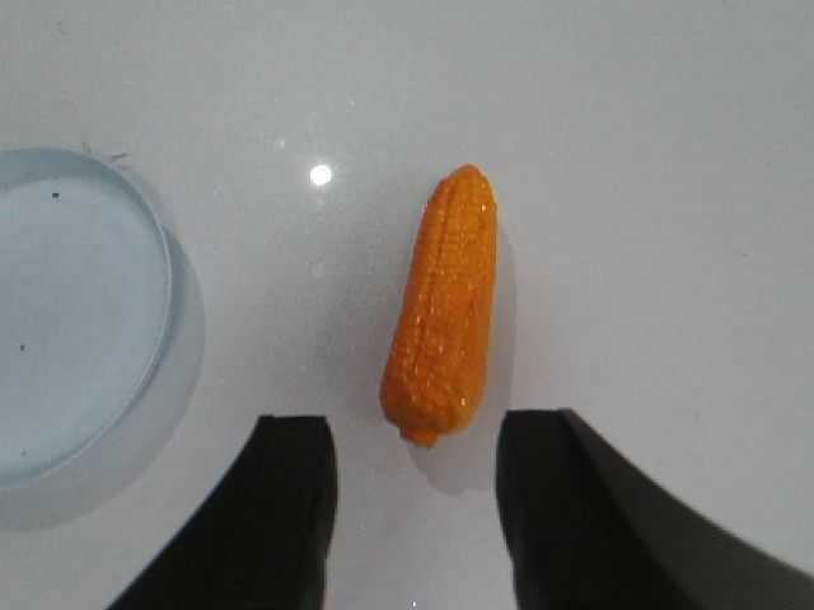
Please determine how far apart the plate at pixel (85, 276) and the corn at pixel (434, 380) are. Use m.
0.20 m.
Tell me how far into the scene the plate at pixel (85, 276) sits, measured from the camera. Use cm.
34 cm.
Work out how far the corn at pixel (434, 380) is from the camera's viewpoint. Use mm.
265 mm.
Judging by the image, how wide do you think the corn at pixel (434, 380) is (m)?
0.04 m.
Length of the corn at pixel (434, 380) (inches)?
5 in.
